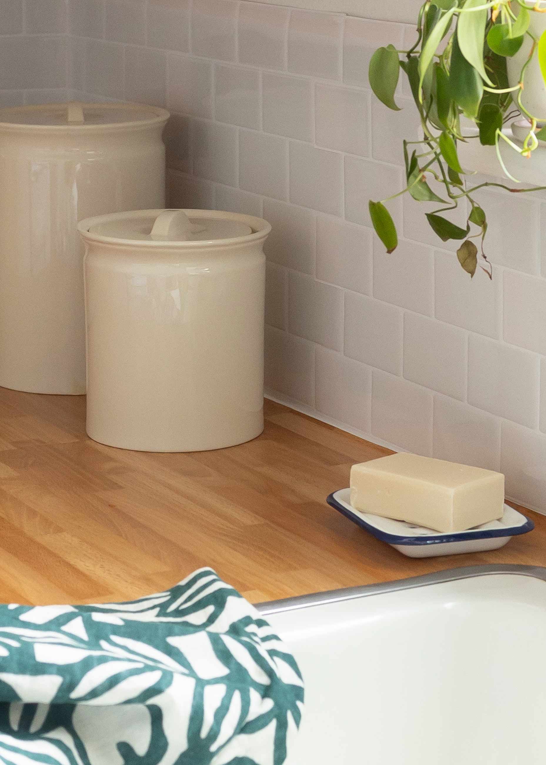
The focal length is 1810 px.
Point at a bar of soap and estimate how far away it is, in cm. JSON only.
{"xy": [428, 491], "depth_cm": 124.7}
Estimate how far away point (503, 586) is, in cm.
119.0
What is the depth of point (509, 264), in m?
1.328
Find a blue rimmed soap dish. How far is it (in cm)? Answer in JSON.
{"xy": [432, 538], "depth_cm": 123.8}
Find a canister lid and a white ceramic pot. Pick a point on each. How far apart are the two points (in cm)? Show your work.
Canister lid: pixel (169, 226), depth ≈ 145.7 cm
White ceramic pot: pixel (174, 329), depth ≈ 144.5 cm
Difference in the image plane ≈ 8.3 cm
Depth difference = 145.7 − 144.5 = 1.2 cm
Straight-line distance = √(difference in the image plane² + depth difference²) = √(8.3² + 1.2²) = 8.4 cm
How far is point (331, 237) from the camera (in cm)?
151.6
